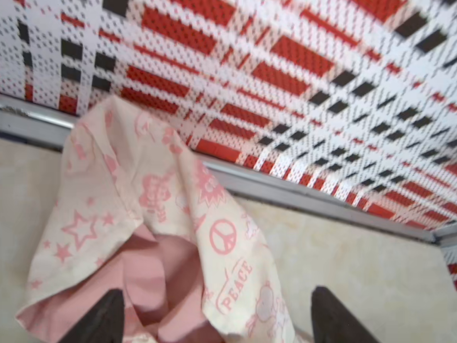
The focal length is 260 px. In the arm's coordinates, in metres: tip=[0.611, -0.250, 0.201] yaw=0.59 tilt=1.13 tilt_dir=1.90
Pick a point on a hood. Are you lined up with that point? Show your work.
Hood: at (162, 182)
Spot straight below the gripper: (117, 327)
Gap right in the picture ≈ 0.011 m
Gap up in the picture ≈ 0.114 m
Picture right, in the arm's axes = (cos(yaw), sin(yaw)) = (cos(0.59), sin(0.59)) = (0.831, 0.556)
Picture up, in the arm's axes = (-sin(yaw), cos(yaw)) = (-0.556, 0.831)
Move = gap right · picture right + gap up · picture up = 0.011 · (0.831, 0.556) + 0.114 · (-0.556, 0.831) = (-0.054, 0.101) m
Goal = tip + move = (0.611, -0.250) + (-0.054, 0.101) = (0.557, -0.149) m
Distance to move = √((-0.054)² + 0.101²) = 0.115 m
Lined up (within 0.02 m)? 0.115 ≥ 0.02, so no
